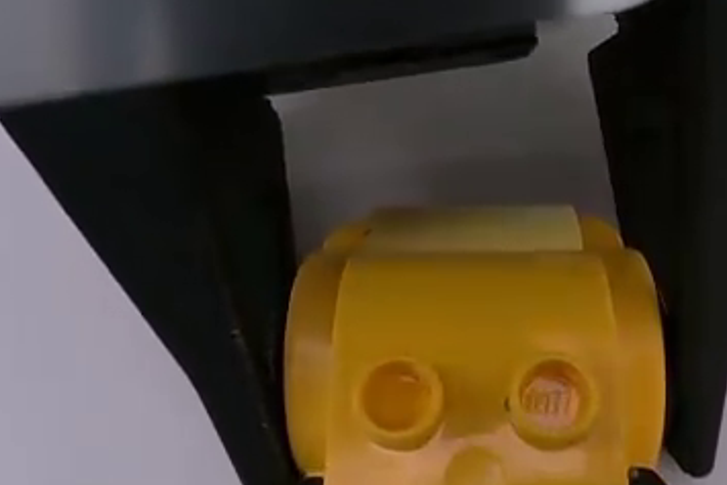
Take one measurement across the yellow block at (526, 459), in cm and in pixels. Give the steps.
Physical size ≈ 4.2 cm
Endpoints: (297, 459), (654, 459)
Apparent size = 654 - 297 = 357 px
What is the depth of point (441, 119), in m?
0.165
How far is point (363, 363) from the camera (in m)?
0.087
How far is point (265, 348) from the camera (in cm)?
10.7
